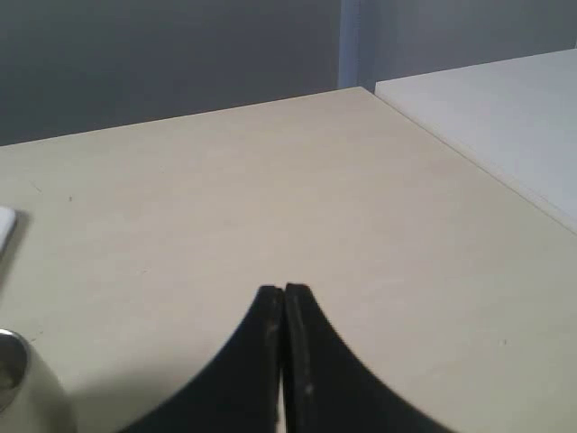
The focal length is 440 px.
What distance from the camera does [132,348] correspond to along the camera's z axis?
0.326m

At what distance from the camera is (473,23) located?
1.069 metres

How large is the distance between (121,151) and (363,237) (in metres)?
0.348

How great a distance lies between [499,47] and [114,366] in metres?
1.173

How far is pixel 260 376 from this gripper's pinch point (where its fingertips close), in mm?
46

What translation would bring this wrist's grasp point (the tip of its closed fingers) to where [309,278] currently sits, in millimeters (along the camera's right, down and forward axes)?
(20, 36, 259)

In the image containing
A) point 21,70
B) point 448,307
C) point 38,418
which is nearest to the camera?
point 38,418

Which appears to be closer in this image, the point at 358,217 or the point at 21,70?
the point at 358,217

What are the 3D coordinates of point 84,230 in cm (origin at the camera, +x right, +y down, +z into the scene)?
(-20.2, 3.1, 44.6)

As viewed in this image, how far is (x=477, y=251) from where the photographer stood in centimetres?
40.0

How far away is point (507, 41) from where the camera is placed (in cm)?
114.2

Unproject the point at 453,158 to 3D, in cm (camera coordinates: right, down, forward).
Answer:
(19.9, -4.9, 53.7)

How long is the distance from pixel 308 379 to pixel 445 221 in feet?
1.294

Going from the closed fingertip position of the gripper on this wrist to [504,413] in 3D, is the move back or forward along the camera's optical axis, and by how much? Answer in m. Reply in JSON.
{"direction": "forward", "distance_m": 0.157}

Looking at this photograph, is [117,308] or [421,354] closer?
[421,354]

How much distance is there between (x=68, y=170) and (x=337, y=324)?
15.48 inches

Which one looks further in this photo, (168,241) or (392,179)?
(392,179)

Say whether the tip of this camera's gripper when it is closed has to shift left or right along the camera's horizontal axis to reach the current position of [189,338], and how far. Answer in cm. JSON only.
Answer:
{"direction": "left", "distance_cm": 7.2}

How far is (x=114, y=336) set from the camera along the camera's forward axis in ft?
1.104

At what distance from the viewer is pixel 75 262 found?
15.97 inches

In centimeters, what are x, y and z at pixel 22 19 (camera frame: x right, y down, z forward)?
(-39.6, -26.8, 66.9)

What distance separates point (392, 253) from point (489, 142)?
0.257 m

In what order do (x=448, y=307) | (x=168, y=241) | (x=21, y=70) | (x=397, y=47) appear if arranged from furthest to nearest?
(x=397, y=47) → (x=21, y=70) → (x=168, y=241) → (x=448, y=307)

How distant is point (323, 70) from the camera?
3.062 feet

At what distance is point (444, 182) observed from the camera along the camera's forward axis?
0.494m

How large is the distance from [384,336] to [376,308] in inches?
1.08

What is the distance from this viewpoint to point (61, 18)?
2.255 ft
